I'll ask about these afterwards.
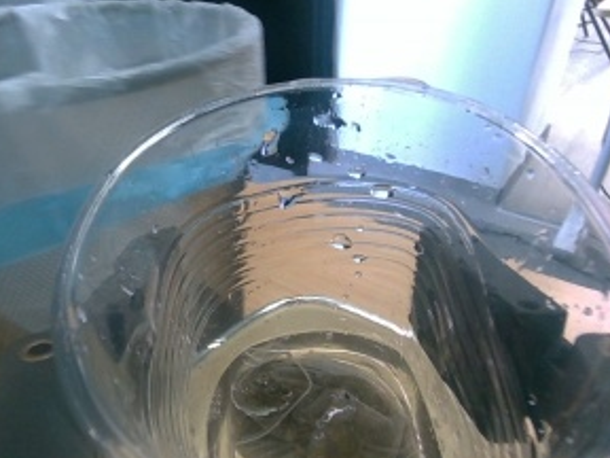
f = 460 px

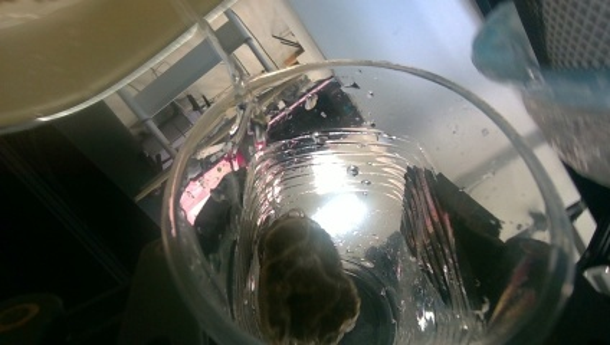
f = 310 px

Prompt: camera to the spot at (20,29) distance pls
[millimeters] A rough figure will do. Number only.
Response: 97

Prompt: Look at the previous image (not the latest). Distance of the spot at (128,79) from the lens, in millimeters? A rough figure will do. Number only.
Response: 174

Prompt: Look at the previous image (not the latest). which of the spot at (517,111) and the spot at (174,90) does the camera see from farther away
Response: spot at (517,111)

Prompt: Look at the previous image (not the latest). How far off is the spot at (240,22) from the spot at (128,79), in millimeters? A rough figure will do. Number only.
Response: 116

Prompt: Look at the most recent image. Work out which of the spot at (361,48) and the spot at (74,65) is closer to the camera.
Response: spot at (74,65)

